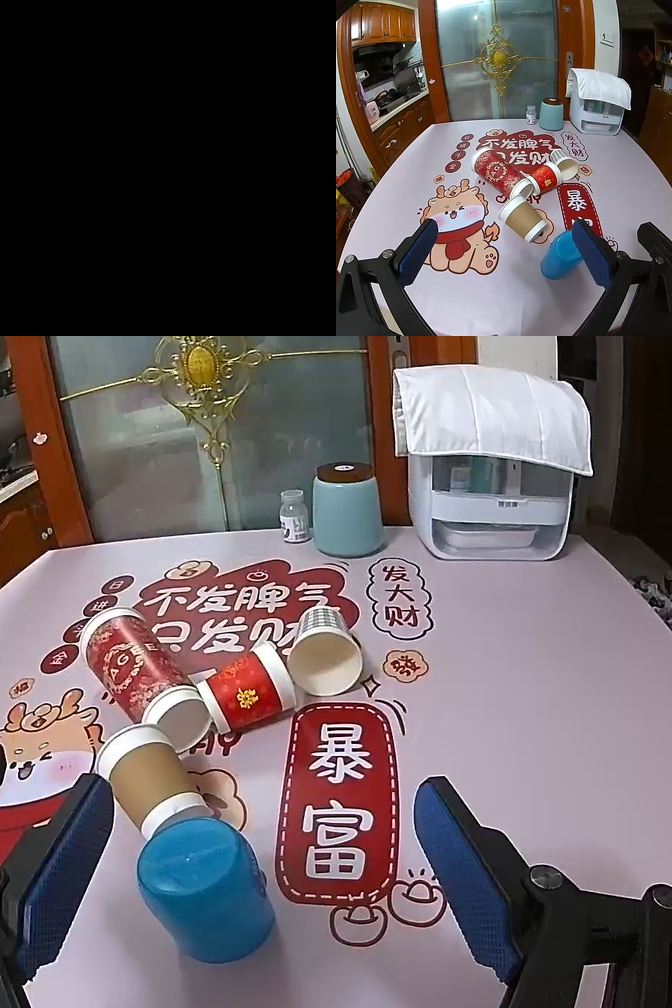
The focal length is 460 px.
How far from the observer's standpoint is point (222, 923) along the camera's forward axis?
23.0 cm

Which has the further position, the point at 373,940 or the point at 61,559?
the point at 61,559

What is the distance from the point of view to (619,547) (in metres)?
2.597

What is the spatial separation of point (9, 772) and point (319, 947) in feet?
1.151

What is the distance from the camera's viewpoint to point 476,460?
0.623 m

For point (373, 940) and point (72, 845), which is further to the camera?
point (373, 940)

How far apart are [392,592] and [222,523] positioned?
446mm

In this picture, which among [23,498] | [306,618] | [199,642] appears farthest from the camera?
[23,498]

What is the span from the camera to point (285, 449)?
793mm

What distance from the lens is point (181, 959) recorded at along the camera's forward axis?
258 millimetres

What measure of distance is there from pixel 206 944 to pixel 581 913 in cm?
23.8

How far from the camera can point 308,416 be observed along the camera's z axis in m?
0.751

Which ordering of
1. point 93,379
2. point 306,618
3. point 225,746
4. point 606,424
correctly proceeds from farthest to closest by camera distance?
point 606,424 → point 93,379 → point 306,618 → point 225,746

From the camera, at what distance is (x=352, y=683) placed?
46.4cm

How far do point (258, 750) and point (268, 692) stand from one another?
0.055m

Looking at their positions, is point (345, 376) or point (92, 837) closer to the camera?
point (92, 837)

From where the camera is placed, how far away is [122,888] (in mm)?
297

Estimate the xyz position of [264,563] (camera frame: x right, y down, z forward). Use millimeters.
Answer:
(-111, -171, 712)

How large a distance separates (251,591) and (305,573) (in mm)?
89

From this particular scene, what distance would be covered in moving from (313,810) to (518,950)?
30.2 centimetres

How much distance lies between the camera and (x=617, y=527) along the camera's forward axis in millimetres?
2796

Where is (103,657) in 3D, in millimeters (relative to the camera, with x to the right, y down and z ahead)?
(-231, -15, 419)

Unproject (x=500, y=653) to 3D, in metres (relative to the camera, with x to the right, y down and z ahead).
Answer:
(0.194, -0.021, 0.518)
